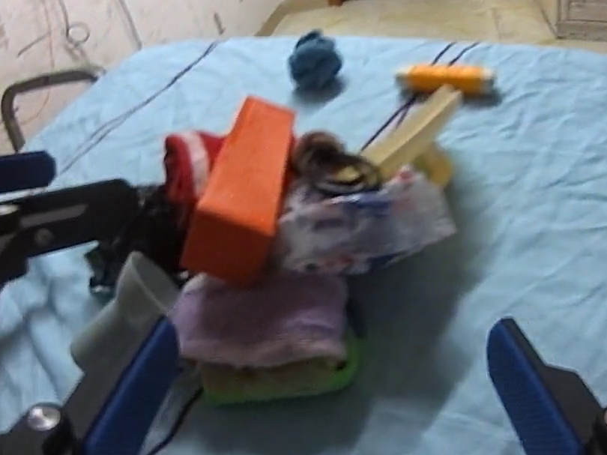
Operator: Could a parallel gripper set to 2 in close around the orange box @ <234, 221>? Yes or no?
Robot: Yes.
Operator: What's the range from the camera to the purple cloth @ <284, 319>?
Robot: 5.2 in.
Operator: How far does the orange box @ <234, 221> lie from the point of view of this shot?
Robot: 5.0 in.
